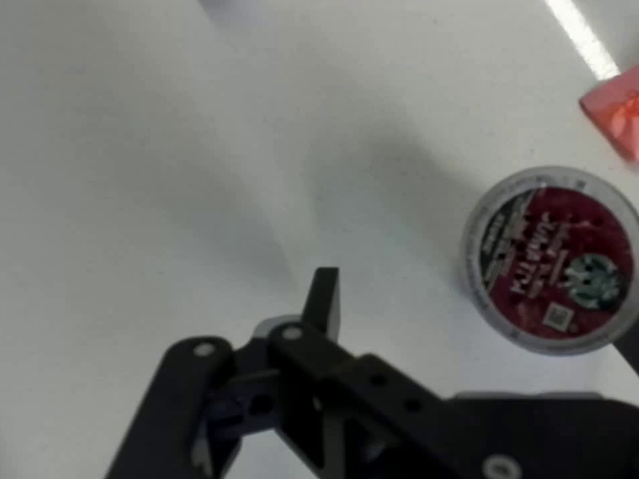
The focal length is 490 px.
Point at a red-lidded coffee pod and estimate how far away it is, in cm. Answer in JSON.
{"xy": [556, 240], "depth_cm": 12.5}
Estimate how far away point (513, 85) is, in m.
0.183
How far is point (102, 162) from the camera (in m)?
0.186
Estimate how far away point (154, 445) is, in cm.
8.3
